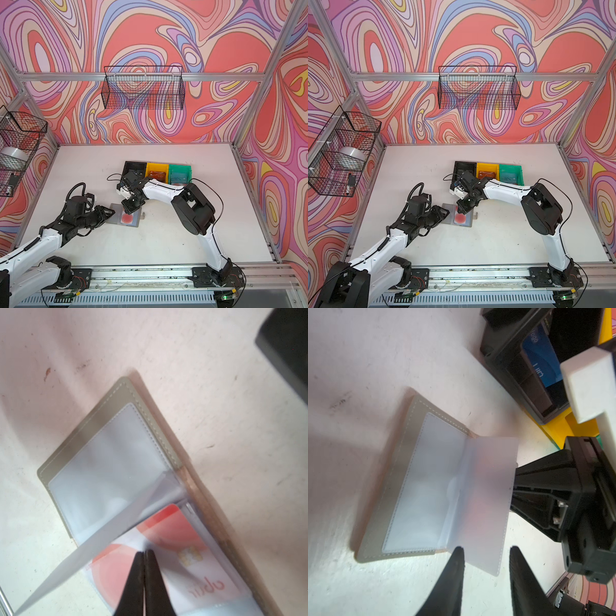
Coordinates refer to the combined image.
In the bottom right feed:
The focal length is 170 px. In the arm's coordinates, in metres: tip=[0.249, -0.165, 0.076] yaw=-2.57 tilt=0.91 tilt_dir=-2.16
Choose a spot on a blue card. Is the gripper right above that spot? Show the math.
Blue card: pixel (542, 361)
Where the gripper would land: (422, 521)
Gap right in the image ≈ 0.114 m
Gap up in the image ≈ 0.131 m
Image right, in the arm's axes = (cos(yaw), sin(yaw)) = (cos(-2.57), sin(-2.57)) = (-0.841, -0.541)
Image up, in the arm's axes = (-sin(yaw), cos(yaw)) = (0.541, -0.841)
Move = gap right × image right + gap up × image up = 0.114 × (-0.841, -0.541) + 0.131 × (0.541, -0.841) = (-0.025, -0.172) m
Goal = tip + move = (0.249, -0.165) + (-0.025, -0.172) = (0.224, -0.337) m
Distance to move = √((-0.025)² + (-0.172)²) = 0.174 m
Lined up (within 0.02 m)? 0.174 ≥ 0.02, so no
